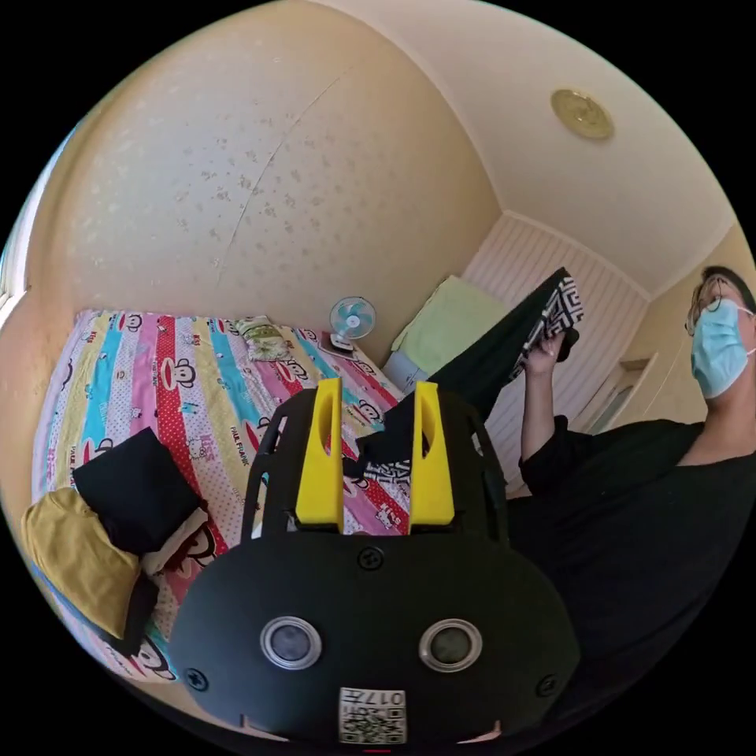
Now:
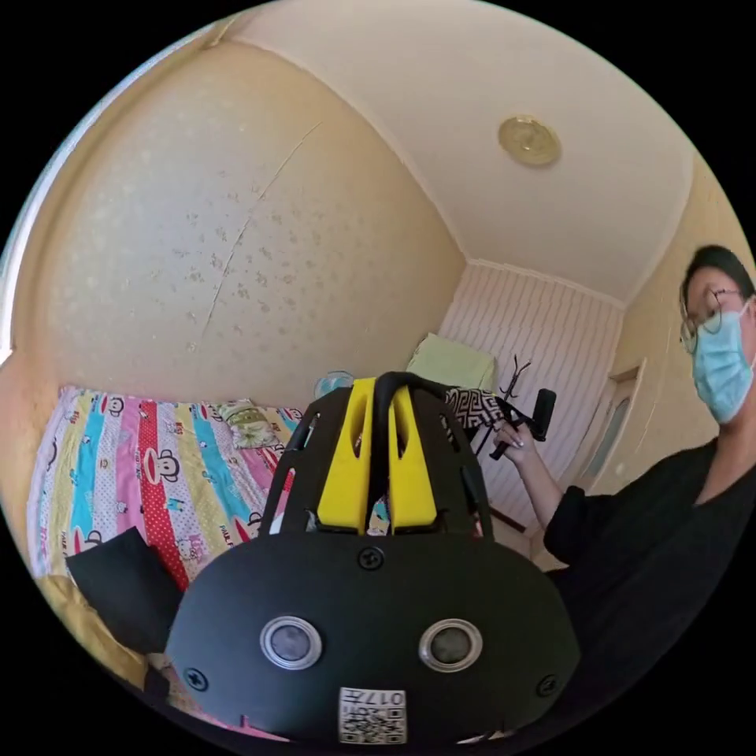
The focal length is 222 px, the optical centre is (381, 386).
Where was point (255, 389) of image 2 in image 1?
[273, 306]
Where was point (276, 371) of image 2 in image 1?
[296, 291]
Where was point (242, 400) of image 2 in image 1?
[259, 316]
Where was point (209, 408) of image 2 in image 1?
[226, 323]
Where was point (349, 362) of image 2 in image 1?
[368, 289]
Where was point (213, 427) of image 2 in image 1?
[229, 340]
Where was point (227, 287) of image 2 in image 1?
[253, 206]
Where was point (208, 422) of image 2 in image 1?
[225, 335]
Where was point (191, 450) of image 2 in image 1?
[208, 359]
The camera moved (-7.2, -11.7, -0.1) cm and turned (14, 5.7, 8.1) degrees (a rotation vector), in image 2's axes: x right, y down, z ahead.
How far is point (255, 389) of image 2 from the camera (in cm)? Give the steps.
Match in image 1: (273, 306)
Lens distortion: too large to triangulate
Depth by eye ≈ 154.6 cm
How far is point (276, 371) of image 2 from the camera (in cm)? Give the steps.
Match in image 1: (296, 291)
Lens distortion: too large to triangulate
Depth by eye ≈ 161.4 cm
